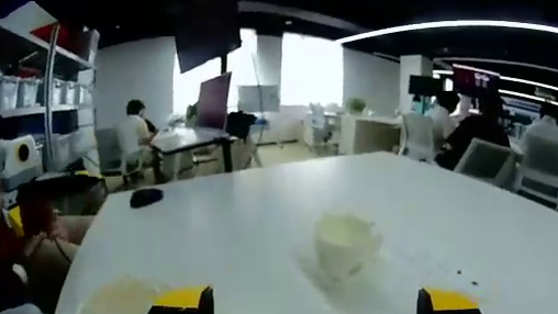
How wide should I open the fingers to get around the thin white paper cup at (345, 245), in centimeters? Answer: 8.1 centimeters
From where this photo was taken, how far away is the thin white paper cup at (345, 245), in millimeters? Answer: 266 millimeters
